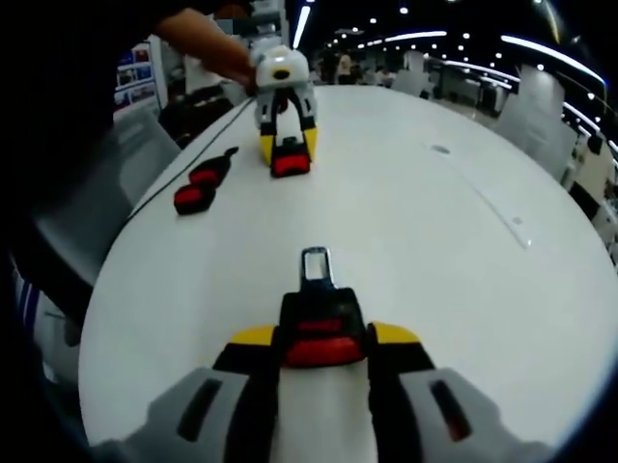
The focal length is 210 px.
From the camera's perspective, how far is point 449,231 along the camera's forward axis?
0.183m

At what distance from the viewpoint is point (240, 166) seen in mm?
306

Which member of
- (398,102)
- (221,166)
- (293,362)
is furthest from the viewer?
(398,102)

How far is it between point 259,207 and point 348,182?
0.370 ft

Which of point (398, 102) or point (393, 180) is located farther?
point (398, 102)

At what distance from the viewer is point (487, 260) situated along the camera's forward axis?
15.2 cm

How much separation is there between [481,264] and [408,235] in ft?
0.274

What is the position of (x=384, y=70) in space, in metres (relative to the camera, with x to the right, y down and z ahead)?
(1.948, -4.780, 4.196)

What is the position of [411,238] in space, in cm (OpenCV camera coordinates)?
(9.0, 0.2, 17.9)

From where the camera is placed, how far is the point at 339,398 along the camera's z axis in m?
0.094

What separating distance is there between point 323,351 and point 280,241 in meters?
0.112

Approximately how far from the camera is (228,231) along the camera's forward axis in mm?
200

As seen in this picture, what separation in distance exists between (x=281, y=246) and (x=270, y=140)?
0.177 meters

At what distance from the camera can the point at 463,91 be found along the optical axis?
3.387 m

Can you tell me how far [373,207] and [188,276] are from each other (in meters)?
0.200

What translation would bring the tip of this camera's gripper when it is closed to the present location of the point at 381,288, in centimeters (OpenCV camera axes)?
(4.5, -2.2, 2.1)

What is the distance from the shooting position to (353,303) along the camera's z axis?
4.68 inches

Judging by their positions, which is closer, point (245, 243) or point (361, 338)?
point (361, 338)

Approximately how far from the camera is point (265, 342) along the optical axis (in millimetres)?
84

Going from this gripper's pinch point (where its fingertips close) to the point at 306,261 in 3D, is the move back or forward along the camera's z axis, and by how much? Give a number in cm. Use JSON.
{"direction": "forward", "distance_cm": 4.2}

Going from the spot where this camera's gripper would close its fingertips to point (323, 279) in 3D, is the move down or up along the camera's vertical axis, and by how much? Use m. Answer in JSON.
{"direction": "up", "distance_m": 0.031}

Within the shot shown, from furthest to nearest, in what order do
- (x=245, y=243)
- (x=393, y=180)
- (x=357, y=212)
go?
(x=393, y=180) > (x=357, y=212) > (x=245, y=243)

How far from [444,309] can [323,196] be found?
0.171 m

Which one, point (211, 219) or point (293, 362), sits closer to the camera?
point (293, 362)

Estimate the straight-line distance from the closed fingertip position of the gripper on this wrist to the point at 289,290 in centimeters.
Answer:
4.1

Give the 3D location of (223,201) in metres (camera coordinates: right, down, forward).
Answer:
(-0.120, -0.045, 0.240)

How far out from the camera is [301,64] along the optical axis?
20.4 centimetres
